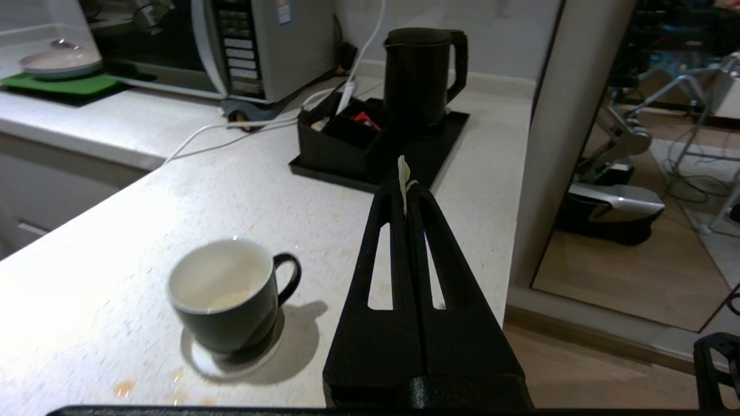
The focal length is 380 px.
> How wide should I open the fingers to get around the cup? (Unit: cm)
10.2
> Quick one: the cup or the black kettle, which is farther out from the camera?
black kettle
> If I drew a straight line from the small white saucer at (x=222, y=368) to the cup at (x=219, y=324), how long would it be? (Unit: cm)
8.1
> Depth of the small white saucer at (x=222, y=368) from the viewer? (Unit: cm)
36.1
